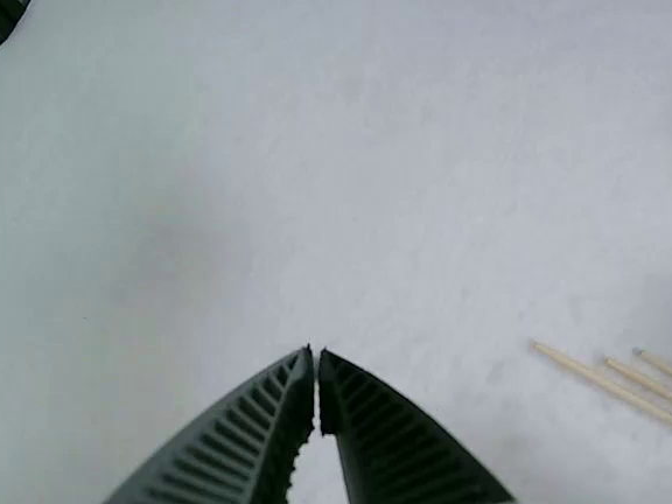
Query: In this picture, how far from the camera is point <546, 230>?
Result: Approximately 29.0 cm.
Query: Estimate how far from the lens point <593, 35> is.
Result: 31.4 cm, roughly.
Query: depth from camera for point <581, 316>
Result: 27.7 cm from the camera.
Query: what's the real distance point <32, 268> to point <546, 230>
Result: Somewhere around 29.1 cm.
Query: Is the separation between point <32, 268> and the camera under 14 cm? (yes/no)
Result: no
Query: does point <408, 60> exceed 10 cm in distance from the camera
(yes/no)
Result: yes
